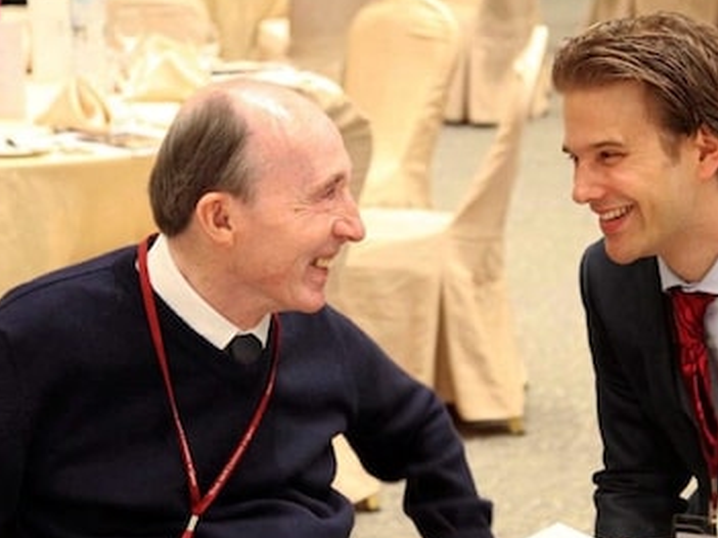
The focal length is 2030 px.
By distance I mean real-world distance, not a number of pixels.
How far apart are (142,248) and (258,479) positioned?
309 millimetres

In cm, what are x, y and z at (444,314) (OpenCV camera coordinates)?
(21, 11, 494)

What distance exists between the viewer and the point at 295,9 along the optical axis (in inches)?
284

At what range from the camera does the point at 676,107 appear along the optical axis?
239 cm

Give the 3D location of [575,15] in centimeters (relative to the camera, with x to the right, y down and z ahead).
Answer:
(128, -150, 1197)

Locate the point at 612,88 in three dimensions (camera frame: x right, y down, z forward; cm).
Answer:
(30, -21, 239)

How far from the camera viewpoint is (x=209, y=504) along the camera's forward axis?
2.38 m

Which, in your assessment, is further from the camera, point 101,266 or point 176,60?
point 176,60

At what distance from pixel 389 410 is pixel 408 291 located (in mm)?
2295

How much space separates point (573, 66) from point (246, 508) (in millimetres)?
656

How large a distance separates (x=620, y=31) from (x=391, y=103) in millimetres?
3073

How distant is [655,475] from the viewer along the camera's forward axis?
2.70 meters

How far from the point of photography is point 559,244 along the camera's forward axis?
6.85 metres

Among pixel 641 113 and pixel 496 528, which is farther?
pixel 496 528

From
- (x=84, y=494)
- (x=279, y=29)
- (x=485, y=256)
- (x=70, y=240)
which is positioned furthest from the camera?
(x=279, y=29)

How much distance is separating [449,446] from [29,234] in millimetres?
1793

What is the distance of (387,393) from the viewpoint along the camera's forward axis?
8.48 ft

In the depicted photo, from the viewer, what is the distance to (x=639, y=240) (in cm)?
246

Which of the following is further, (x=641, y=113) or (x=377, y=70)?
(x=377, y=70)

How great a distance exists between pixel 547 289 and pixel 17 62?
2.17 metres

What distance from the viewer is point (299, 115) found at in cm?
239

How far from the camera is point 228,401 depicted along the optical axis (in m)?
2.41

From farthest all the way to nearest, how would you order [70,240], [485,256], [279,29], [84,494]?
[279,29] > [485,256] > [70,240] > [84,494]
